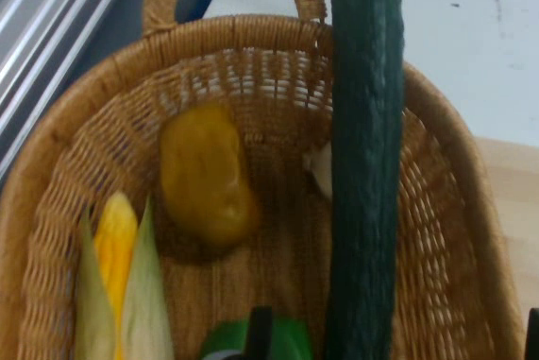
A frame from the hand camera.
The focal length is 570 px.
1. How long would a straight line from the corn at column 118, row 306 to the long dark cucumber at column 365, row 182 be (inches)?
Around 6.0 in, point to point.
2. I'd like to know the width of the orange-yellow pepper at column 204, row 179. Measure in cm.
Maybe 5.1 cm.
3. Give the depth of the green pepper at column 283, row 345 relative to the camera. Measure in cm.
Estimated at 31.9 cm.
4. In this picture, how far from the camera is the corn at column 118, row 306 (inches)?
I'd estimate 12.4 in.
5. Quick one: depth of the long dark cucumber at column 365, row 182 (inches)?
That's 11.4 in.
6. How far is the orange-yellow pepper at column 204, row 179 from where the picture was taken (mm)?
331 mm from the camera.
